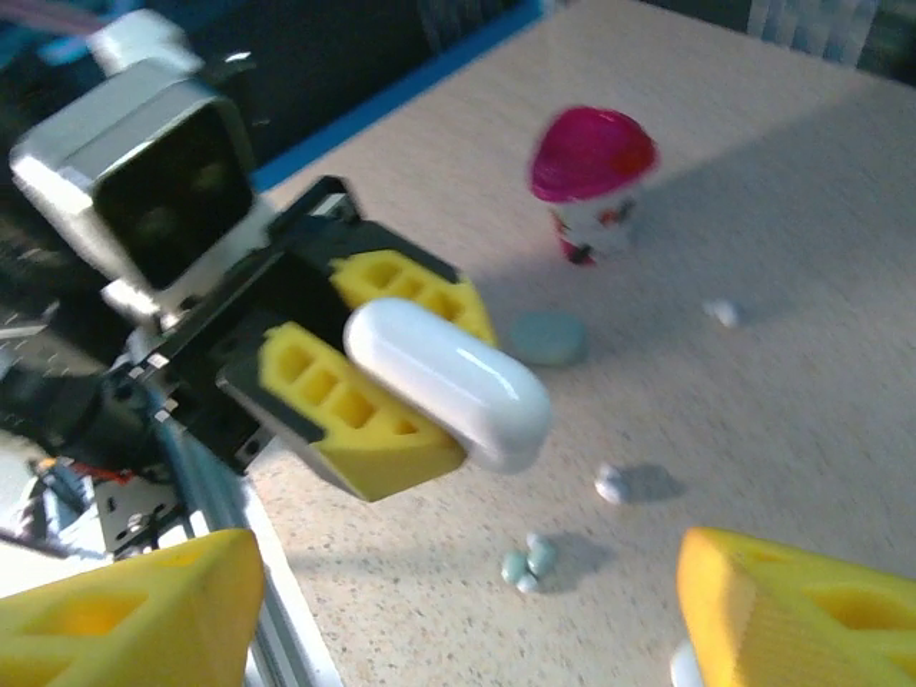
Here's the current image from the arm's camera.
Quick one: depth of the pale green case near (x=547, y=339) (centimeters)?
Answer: about 44.1 cm
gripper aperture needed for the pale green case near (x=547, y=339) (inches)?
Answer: about 2.5 in
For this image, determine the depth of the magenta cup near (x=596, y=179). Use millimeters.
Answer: about 417 mm
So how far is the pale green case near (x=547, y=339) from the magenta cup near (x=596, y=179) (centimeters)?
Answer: about 12.6 cm
